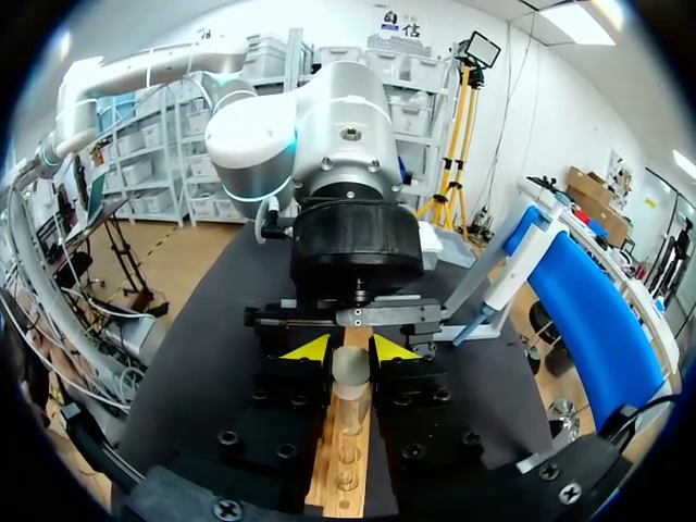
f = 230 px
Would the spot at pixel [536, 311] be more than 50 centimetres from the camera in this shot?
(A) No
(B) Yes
(B)
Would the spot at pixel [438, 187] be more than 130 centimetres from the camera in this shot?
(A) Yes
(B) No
(A)
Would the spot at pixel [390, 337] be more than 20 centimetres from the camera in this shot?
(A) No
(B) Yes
(B)
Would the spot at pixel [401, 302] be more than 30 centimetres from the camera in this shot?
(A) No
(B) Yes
(A)
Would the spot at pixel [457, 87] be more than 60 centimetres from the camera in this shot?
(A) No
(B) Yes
(B)
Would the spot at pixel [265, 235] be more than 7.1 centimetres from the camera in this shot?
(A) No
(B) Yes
(B)
